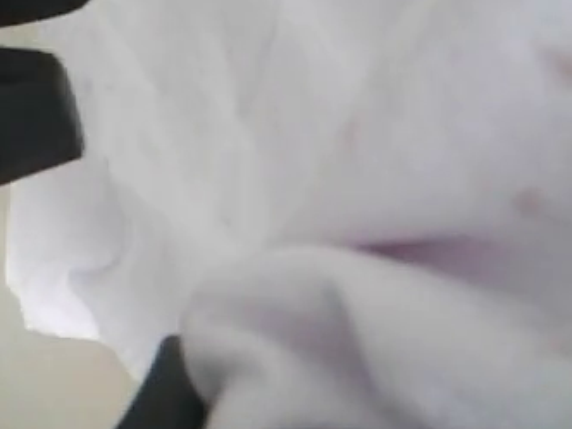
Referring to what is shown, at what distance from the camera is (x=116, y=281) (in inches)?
11.14

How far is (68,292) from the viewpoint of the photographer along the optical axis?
0.29 m

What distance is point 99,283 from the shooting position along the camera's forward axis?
0.29 meters

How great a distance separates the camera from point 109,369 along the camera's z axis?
33.6cm

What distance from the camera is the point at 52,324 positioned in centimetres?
29.6

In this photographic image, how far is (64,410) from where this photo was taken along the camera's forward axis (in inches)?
14.76

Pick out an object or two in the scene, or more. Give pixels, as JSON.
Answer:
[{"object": "shirt", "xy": [455, 50]}]
